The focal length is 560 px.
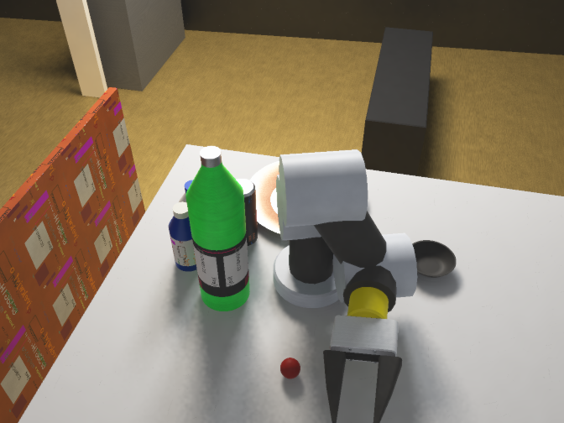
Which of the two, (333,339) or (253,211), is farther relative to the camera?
(253,211)

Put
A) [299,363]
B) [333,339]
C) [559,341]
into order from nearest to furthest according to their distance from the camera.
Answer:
1. [333,339]
2. [299,363]
3. [559,341]

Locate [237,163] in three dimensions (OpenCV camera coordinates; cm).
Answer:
(-10.4, -11.1, 128.0)

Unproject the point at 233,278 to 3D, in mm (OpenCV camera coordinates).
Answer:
(-80, 110, 918)

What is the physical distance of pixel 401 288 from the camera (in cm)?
87.5

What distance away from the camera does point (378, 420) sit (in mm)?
694

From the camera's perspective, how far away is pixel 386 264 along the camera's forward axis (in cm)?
86.2

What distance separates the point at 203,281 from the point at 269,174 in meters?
0.370

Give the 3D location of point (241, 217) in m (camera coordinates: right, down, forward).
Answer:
(-0.062, 0.010, 0.851)

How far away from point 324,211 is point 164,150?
1.955 meters

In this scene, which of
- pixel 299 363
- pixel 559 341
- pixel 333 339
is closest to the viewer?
pixel 333 339

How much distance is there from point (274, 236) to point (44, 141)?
6.445ft

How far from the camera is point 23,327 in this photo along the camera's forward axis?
1.067 m

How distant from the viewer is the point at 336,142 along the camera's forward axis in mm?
2661

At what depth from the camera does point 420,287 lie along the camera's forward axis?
100.9 cm

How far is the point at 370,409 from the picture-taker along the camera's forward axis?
836 mm

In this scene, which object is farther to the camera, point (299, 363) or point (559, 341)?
point (559, 341)

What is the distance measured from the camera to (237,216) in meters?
0.837

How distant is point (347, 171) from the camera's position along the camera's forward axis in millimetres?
772

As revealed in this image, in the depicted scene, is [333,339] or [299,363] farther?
[299,363]

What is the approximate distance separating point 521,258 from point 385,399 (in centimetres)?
50.0

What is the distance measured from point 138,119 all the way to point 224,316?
80.82 inches

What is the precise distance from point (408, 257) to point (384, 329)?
0.440 ft
